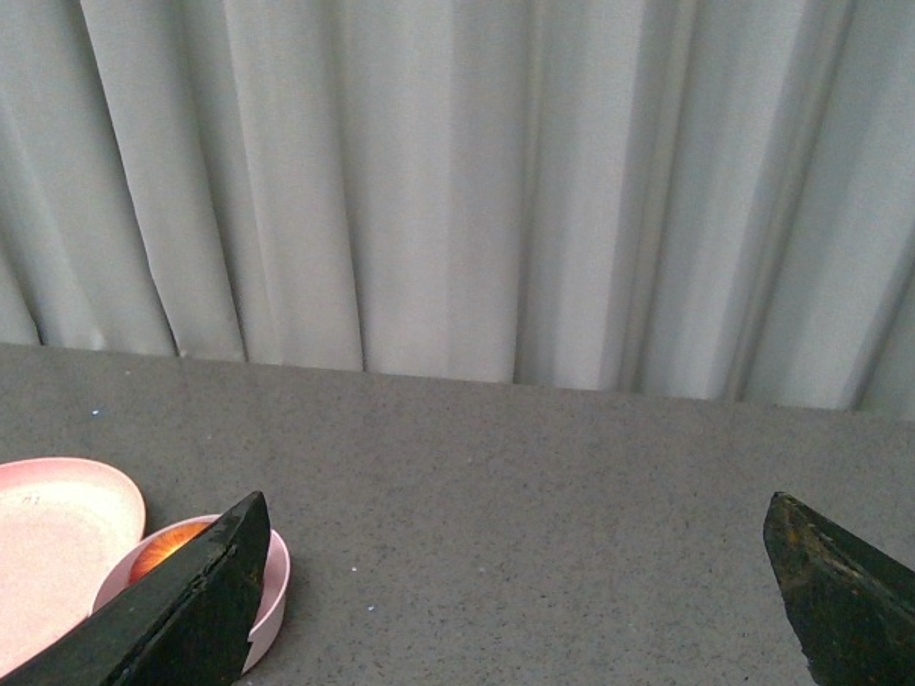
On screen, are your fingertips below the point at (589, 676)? No
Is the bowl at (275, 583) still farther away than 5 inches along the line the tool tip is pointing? Yes
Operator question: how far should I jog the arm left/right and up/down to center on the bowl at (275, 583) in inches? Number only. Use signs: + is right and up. [-5.1, -10.0]
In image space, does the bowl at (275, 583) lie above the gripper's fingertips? No
